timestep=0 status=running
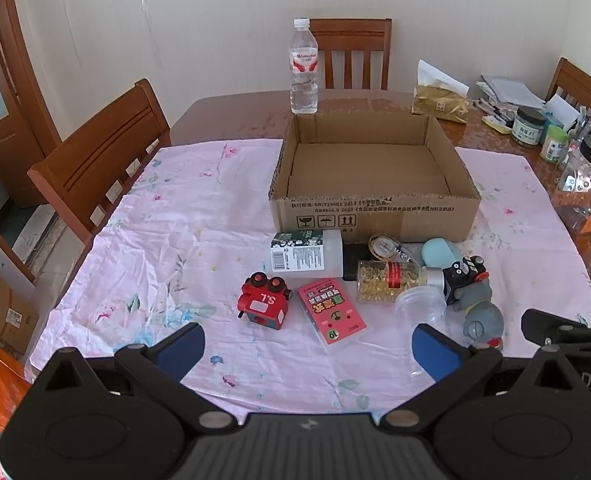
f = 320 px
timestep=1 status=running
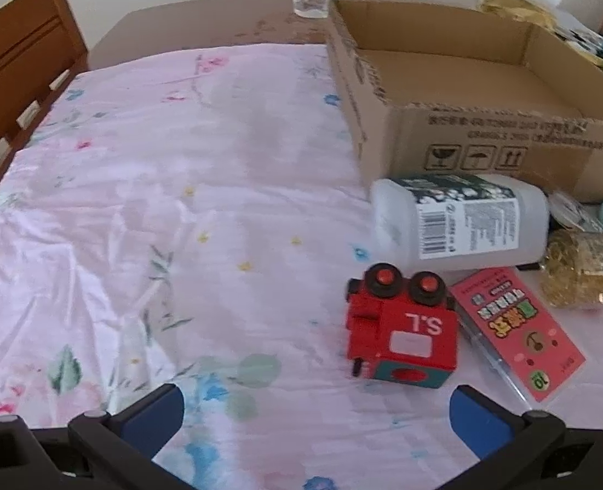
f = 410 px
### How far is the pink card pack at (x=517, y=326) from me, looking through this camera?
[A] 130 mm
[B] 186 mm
B

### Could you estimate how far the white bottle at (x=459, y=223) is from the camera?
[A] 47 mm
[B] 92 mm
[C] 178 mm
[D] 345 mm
C

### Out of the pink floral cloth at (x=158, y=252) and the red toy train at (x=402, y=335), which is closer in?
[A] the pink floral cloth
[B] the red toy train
B

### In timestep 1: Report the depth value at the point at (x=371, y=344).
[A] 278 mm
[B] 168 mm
B

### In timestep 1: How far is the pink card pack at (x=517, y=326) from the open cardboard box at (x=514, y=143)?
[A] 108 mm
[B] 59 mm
A

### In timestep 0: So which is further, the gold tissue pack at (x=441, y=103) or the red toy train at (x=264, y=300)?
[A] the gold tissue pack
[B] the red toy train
A

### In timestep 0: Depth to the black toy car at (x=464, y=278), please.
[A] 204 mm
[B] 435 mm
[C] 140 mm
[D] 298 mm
D

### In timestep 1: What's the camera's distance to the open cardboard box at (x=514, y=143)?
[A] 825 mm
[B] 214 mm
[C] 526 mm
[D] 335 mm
B

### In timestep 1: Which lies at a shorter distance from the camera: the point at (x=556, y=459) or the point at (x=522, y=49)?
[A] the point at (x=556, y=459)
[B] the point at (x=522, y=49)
A

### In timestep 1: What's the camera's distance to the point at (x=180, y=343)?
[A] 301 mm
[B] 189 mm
B

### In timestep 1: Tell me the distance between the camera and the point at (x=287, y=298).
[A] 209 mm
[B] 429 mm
A

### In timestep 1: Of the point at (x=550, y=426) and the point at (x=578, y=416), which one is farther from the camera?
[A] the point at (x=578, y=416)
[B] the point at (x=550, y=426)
A

